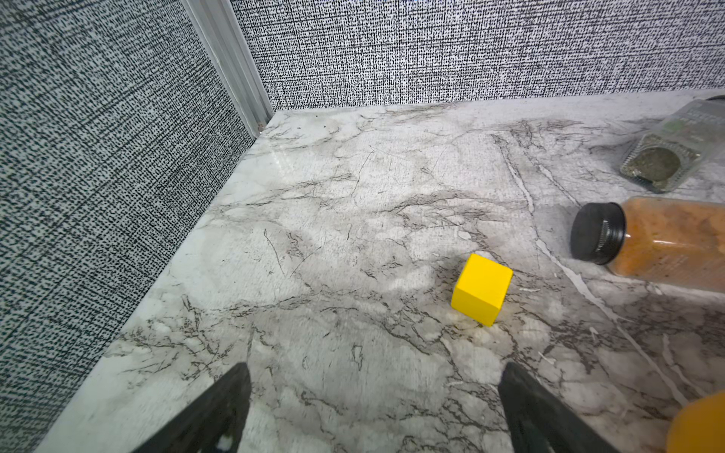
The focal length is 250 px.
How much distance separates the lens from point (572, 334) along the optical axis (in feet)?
0.55

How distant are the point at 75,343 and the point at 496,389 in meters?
0.35

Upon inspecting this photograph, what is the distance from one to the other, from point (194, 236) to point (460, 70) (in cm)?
40.5

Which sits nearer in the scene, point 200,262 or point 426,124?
point 200,262

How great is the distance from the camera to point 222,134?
0.38m

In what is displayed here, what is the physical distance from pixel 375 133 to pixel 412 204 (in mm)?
136

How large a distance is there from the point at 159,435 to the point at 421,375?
0.14m

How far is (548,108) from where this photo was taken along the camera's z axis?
1.072ft

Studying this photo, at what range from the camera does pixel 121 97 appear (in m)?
0.26

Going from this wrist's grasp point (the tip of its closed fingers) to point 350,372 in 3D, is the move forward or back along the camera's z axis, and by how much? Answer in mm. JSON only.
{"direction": "forward", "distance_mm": 74}

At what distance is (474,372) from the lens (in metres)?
0.16

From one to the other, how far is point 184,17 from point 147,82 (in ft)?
0.32

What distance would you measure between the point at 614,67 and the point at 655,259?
0.33 m

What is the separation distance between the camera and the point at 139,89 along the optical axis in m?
0.28

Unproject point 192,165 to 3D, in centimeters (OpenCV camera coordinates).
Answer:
(-23.7, -8.2, 33.7)

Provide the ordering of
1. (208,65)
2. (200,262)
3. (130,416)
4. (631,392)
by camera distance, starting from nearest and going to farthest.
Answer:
(631,392)
(130,416)
(200,262)
(208,65)

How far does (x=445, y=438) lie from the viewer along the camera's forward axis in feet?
0.47

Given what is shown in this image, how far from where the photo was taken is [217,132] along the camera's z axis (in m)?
0.37

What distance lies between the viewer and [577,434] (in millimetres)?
55

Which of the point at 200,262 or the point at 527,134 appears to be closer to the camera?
the point at 200,262

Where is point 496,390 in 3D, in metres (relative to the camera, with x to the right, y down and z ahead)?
(0.040, 0.048, 0.082)

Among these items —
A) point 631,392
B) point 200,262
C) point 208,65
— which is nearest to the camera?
point 631,392

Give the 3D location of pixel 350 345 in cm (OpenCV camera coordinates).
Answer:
(-1.4, 7.6, 18.0)

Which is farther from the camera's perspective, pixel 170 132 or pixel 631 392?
pixel 170 132

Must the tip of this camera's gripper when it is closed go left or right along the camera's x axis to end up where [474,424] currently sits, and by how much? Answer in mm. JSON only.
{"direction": "right", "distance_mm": 60}

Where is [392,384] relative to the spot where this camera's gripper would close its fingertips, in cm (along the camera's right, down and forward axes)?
(1.4, 4.2, 6.7)

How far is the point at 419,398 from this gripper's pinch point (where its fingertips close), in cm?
8.2
